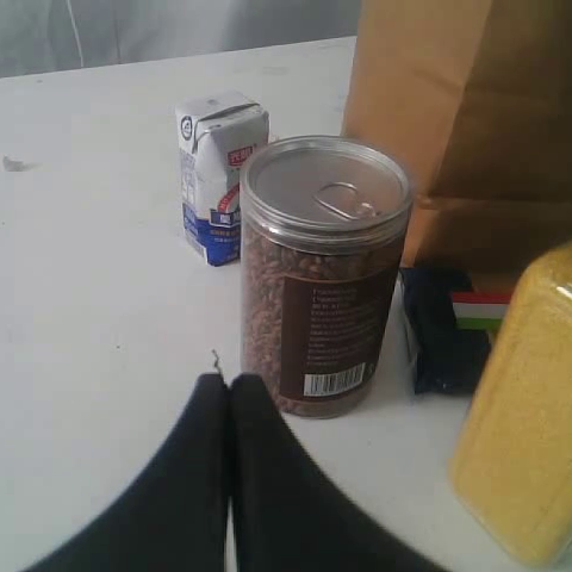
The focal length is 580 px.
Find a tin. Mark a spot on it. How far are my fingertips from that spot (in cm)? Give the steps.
Where the fingertips would meet: at (230, 415), depth ≈ 12.0 cm
Tin: at (323, 274), depth ≈ 23.9 cm
Ahead = object depth − fingertip depth = 23.9 − 12.0 = 11.9 cm
Right of the fingertips ≈ 4.0 cm
Down from the fingertips ≈ -2.6 cm
Distance = √(ahead² + right² + down²) = √(11.9² + 4.0² + (-2.6)²) = 12.8 cm
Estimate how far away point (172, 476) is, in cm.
7.9
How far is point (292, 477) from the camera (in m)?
0.079
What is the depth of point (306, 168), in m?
0.265
